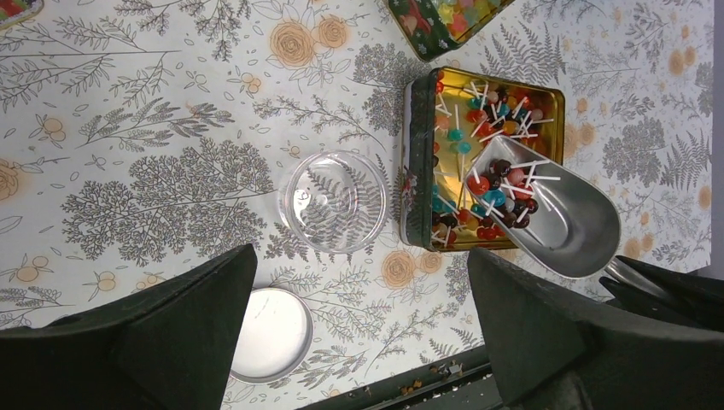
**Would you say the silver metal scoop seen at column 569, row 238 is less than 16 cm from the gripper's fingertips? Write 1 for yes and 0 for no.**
0

